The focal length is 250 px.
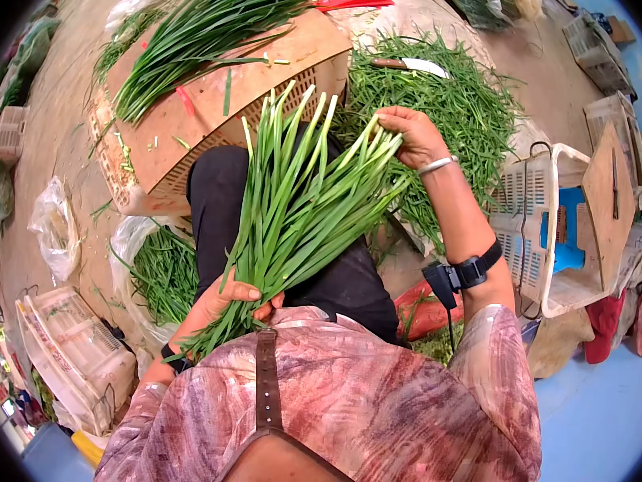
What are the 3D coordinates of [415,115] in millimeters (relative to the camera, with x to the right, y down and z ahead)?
(134, -179, 300)

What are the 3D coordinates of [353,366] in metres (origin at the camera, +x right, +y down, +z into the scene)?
(0.029, 0.114, 0.202)

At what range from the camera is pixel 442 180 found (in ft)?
0.932

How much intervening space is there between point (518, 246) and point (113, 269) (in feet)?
4.264

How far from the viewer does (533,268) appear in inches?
19.85

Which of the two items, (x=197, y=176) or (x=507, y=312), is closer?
(x=507, y=312)

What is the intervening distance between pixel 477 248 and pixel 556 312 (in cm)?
54.6

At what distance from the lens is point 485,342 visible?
0.190m

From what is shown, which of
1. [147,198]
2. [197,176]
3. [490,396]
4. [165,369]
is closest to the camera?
[490,396]

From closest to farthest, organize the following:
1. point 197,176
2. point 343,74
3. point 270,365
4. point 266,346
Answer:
point 270,365 < point 266,346 < point 197,176 < point 343,74

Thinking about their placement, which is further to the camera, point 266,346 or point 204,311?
point 204,311

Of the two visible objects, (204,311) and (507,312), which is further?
(204,311)

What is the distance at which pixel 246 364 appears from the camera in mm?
208

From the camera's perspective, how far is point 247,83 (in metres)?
0.336

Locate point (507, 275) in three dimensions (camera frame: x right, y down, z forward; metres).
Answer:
(0.240, 0.044, 0.248)

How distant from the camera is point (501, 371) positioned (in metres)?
0.149

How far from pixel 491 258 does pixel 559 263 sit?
802 mm

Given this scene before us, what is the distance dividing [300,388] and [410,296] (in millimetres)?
687

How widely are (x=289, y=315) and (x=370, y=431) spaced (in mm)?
205

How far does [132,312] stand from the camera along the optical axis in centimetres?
68.0

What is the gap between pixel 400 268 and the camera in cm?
78.4

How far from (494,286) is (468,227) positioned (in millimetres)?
83

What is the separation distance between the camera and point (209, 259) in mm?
347
